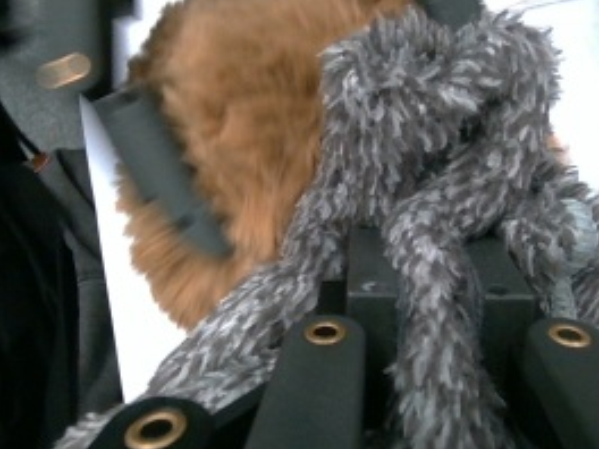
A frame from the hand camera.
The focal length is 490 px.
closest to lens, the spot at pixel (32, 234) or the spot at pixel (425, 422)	The spot at pixel (425, 422)
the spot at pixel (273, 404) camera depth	6 cm
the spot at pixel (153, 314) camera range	33 cm
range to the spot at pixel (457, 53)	9 cm
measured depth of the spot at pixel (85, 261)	43 cm
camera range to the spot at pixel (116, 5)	11 cm
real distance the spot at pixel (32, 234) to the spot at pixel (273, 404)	44 cm
